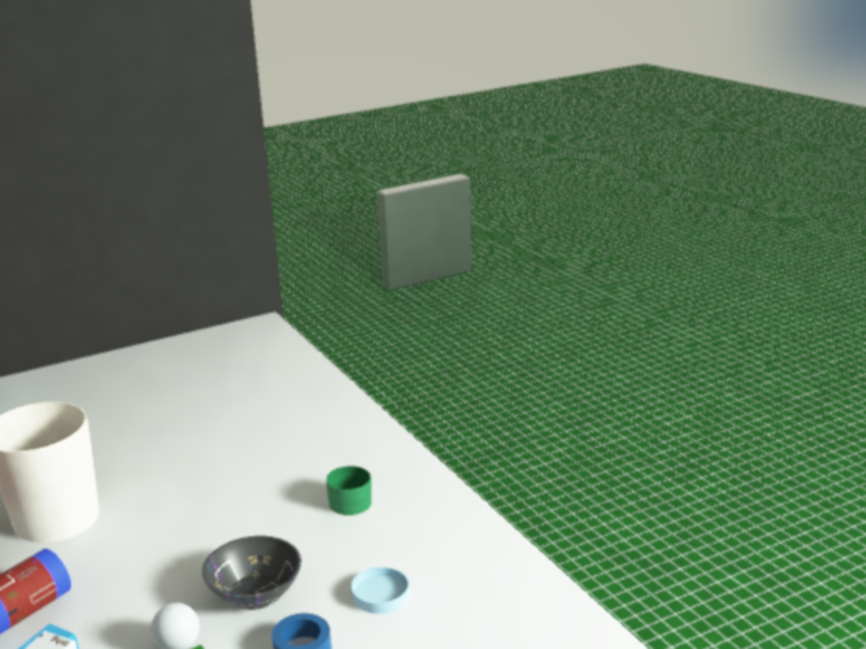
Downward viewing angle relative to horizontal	24 deg
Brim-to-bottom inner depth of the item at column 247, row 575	2.8cm
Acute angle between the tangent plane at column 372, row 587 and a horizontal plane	1 deg
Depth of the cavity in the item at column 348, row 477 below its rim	2.3cm
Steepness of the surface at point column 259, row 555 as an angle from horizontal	55 deg
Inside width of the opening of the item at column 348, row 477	4.2cm
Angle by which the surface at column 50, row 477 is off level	86 deg
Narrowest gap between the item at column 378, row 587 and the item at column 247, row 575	4.7cm
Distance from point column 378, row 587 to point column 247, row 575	12.2cm
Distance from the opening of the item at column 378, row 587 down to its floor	0.9cm
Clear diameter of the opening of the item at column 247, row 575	8.2cm
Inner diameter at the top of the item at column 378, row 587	4.8cm
